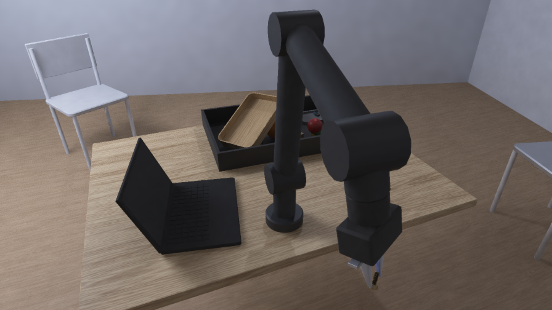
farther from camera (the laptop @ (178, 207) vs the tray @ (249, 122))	tray
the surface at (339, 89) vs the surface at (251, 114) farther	surface at (251, 114)
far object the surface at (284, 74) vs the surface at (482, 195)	surface at (482, 195)
